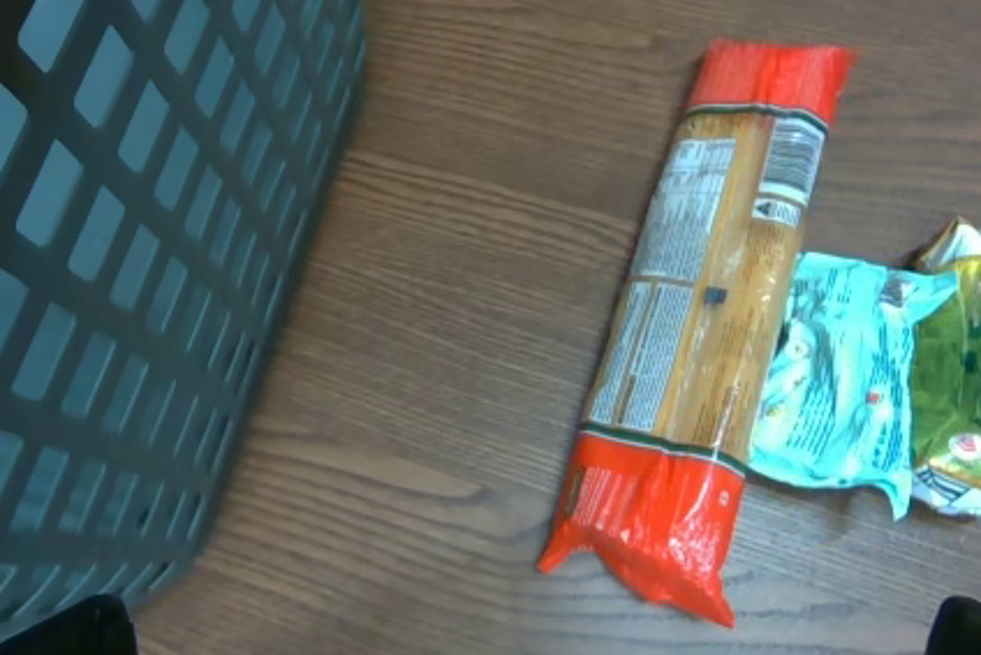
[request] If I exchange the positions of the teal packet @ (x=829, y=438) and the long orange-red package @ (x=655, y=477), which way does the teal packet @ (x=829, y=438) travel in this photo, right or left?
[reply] Left.
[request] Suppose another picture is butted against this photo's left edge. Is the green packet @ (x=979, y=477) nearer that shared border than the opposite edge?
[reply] No.
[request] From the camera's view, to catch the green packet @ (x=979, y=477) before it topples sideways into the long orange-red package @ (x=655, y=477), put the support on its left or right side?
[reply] Left.
